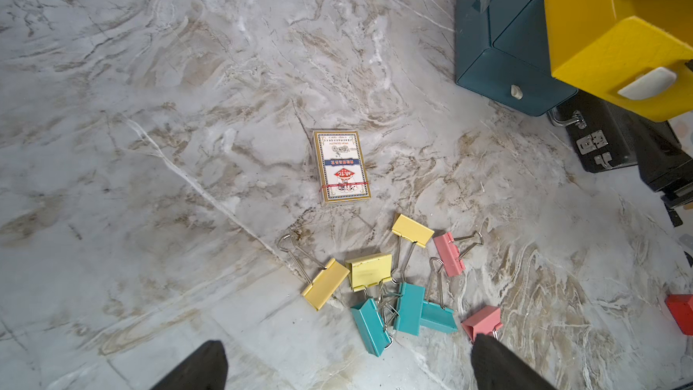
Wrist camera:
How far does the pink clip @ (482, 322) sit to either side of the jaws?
0.164 meters to the right, more or less.
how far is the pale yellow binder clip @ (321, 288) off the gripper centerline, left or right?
0.030 meters to the left.
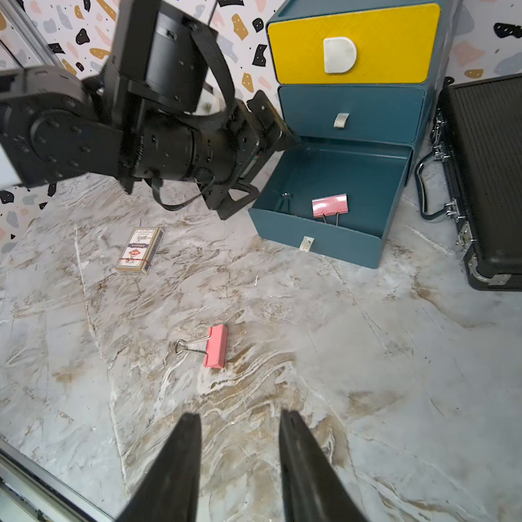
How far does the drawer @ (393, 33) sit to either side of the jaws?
0.150 meters to the right, more or less.
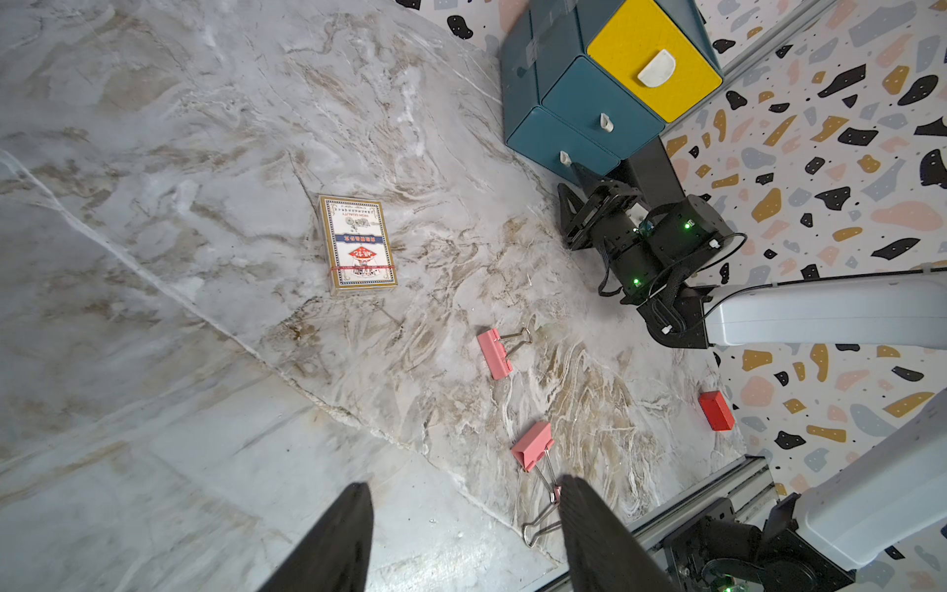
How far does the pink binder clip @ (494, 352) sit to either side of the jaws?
0.030 meters to the right, more or less.
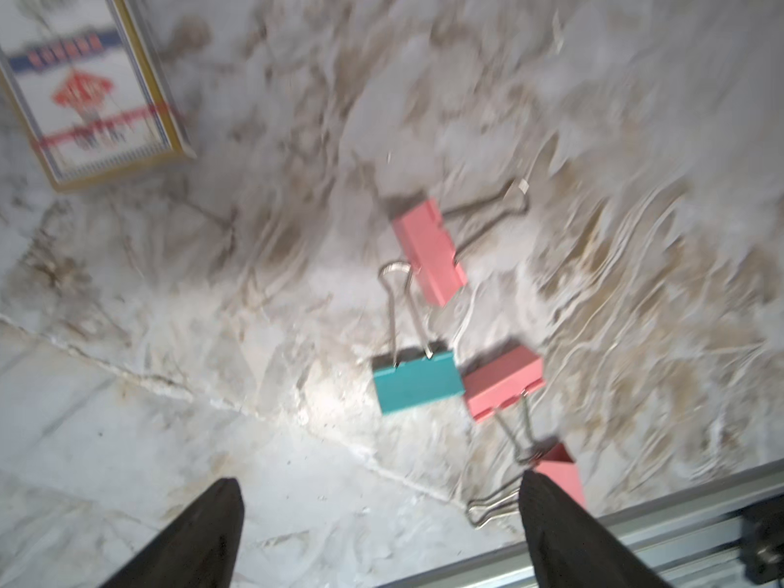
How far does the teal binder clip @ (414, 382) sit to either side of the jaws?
0.020 meters to the right, more or less.
